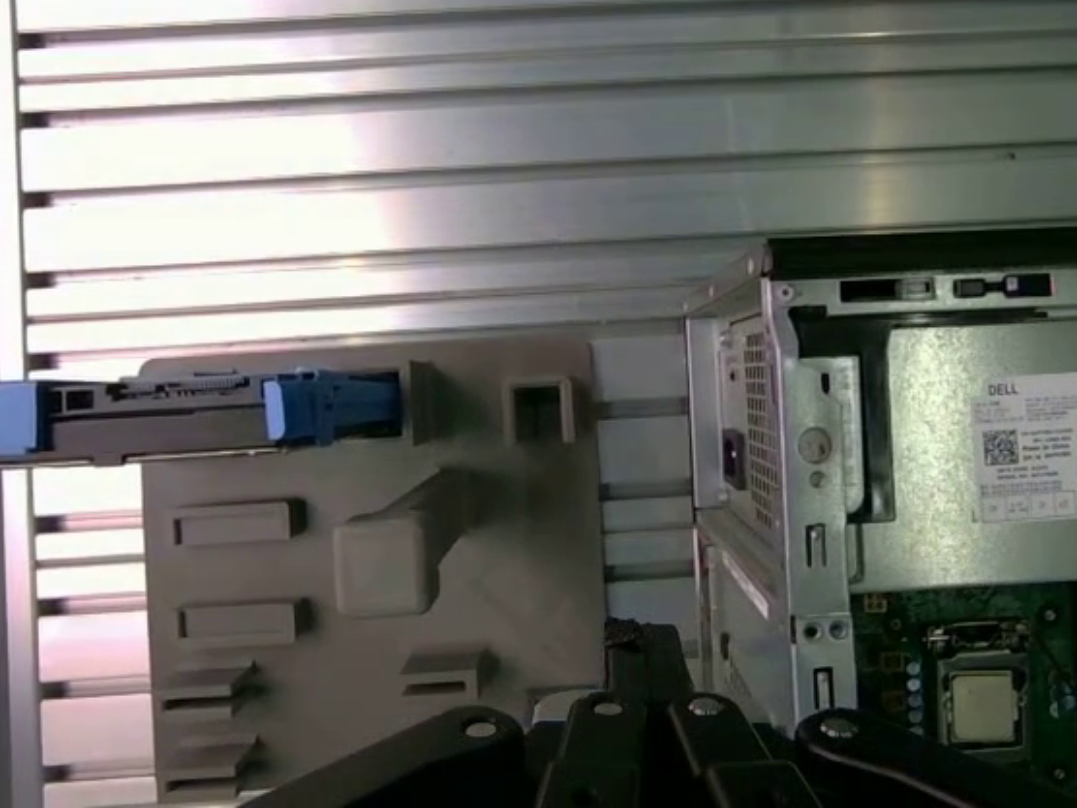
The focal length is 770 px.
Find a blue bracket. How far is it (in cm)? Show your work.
Location: (314, 409)
Edges: (332, 372), (332, 442)
Size in the image = 442 - 372 = 70 px
Actual size ≈ 2.3 cm
Depth = focal length × actual size / size in the image = 770 × 2.3 / 70 = 25.3 cm
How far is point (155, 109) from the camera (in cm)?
37.8
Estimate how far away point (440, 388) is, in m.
0.370
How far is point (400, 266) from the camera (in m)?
0.378
